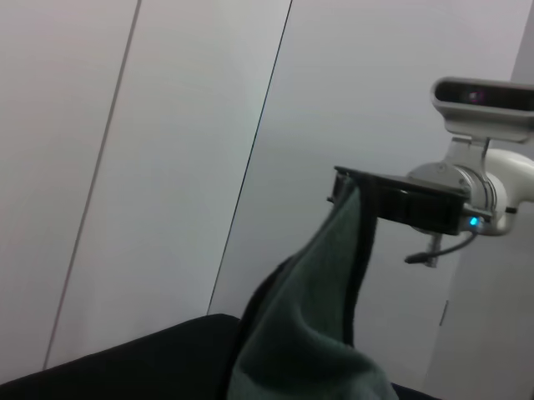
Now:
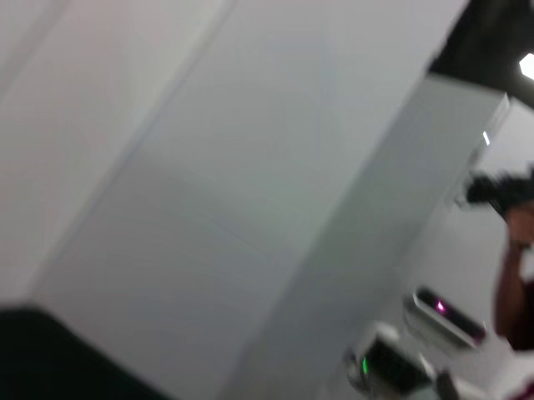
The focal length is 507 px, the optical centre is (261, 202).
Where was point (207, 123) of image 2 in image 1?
[320, 66]
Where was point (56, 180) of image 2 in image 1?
[192, 163]
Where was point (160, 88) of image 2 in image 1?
[263, 45]
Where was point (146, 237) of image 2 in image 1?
[292, 200]
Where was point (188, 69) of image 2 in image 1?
[286, 17]
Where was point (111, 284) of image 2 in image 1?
[273, 255]
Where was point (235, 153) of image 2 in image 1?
[359, 87]
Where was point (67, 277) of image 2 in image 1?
[230, 258]
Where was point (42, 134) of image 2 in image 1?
[166, 117]
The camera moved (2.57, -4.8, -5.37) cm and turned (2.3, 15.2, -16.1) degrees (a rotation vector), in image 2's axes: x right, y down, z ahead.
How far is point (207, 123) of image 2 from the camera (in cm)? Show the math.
Same point in image 1: (320, 66)
Lens distortion: small
With the camera's turn undone = (320, 66) rotated by (-2.3, -15.2, 16.1) degrees = (219, 91)
Disparity in y = 91 - 123 = -32 px
Pixels from centre = 91 - 202 = -111 px
Depth = (focal length * move down - pixels from centre * move ahead) / disparity = (507 * (-4.8) - (-111) * (-5.37)) / (-32) = (-2433.6 - 596.07) / (-32) = -3029.67 / (-32) = 94.7 cm
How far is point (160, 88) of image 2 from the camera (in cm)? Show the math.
Same point in image 1: (263, 45)
Lens distortion: small
With the camera's turn undone = (263, 45) rotated by (-2.3, -15.2, 16.1) degrees = (170, 51)
Disparity in y = 51 - 88 = -37 px
Pixels from centre = 51 - 202 = -151 px
Depth = (focal length * move down - pixels from centre * move ahead) / disparity = (507 * (-4.8) - (-151) * (-5.37)) / (-37) = (-2433.6 - 810.87) / (-37) = -3244.47 / (-37) = 87.7 cm
